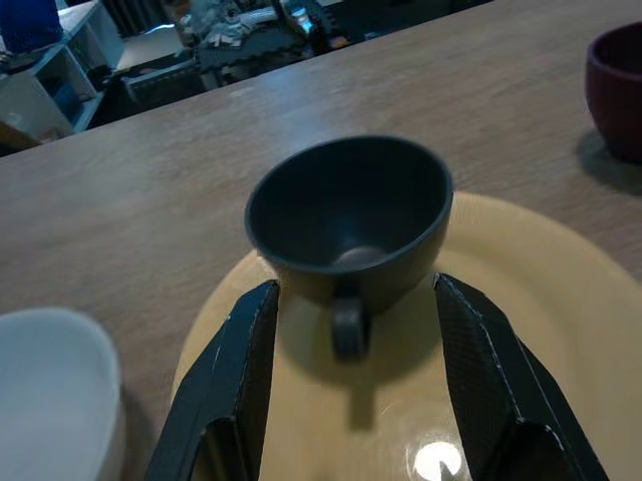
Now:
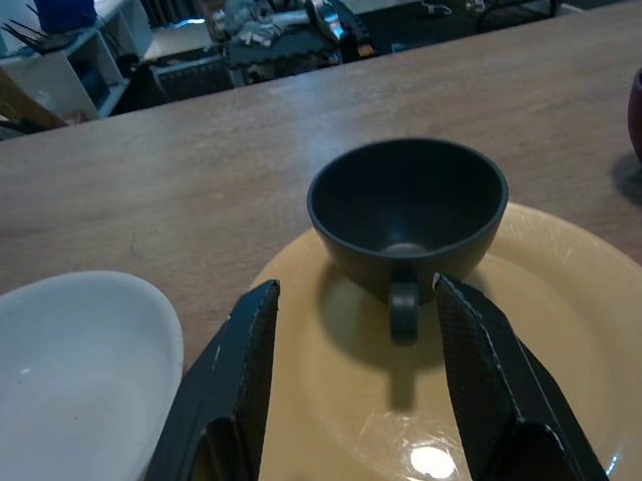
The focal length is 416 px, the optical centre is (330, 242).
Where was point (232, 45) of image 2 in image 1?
[201, 49]
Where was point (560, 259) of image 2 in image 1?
[522, 250]
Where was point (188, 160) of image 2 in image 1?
[146, 176]
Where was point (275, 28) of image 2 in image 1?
[243, 27]
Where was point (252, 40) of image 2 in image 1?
[221, 42]
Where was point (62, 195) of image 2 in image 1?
[18, 224]
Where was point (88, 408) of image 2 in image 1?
[36, 456]
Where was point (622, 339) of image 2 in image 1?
[586, 333]
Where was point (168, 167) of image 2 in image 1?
[126, 185]
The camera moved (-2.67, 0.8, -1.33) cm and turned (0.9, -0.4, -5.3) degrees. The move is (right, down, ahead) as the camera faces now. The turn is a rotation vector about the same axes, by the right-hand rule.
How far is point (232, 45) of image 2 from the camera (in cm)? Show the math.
Same point in image 1: (201, 49)
Lens distortion: small
With the camera's turn undone = (201, 49) rotated by (-0.9, 0.4, 5.3) degrees = (223, 46)
Parallax in x = 223 − 232 = -9 px, too small to triangulate
Depth ≈ 130.8 cm
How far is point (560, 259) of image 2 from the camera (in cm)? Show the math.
Same point in image 1: (522, 250)
Lens distortion: small
With the camera's turn undone = (522, 250) rotated by (-0.9, 0.4, 5.3) degrees = (524, 274)
Parallax in x = 524 − 560 = -36 px
Pixels from centre = 524 − 330 = 194 px
Depth = (focal length × move right − pixels from centre × move ahead) / parallax = (416 × (-2.67) − 194 × (-1.33)) / (-36) = (-1110.72 − (-258.02)) / (-36) = -852.7 / (-36) = 23.7 cm
